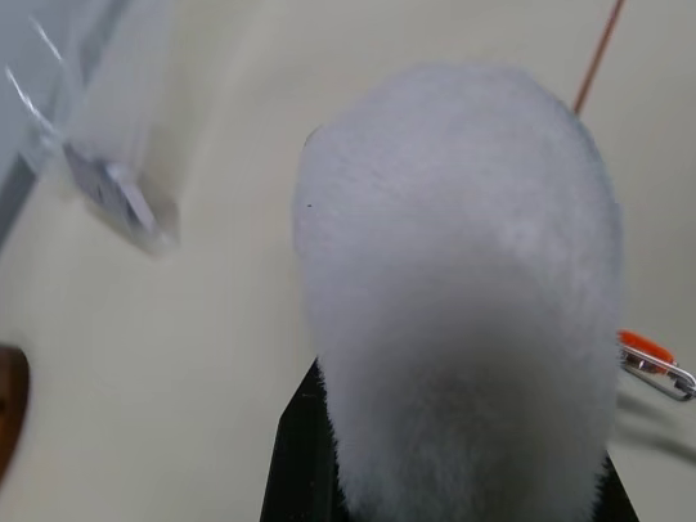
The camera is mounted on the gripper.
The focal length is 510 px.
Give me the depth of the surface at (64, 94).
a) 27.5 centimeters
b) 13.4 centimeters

a

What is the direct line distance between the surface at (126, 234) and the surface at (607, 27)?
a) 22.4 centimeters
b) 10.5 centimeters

a

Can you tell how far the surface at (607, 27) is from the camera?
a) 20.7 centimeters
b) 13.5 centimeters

b

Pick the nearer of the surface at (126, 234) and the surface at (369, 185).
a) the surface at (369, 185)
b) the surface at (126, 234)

a

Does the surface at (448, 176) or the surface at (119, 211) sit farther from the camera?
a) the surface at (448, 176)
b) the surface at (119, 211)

b

